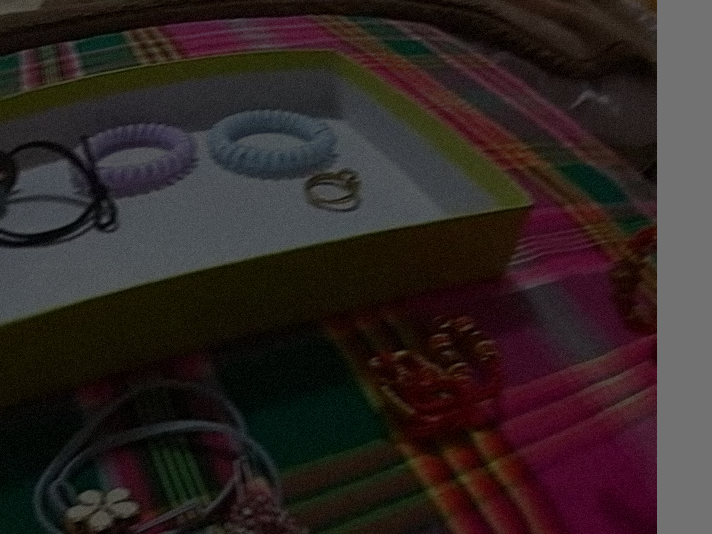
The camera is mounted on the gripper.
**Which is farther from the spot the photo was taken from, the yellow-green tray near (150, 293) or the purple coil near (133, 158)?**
purple coil

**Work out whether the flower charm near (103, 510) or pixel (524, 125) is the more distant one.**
pixel (524, 125)

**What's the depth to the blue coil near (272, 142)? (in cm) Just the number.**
25.9

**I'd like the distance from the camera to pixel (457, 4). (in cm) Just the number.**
62.8

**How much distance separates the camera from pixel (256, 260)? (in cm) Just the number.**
14.4

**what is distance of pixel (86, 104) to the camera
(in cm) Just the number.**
24.0

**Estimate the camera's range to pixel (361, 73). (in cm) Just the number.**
26.9

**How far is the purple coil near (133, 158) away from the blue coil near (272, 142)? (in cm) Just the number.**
6.3

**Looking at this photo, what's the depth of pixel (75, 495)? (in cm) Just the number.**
11.9

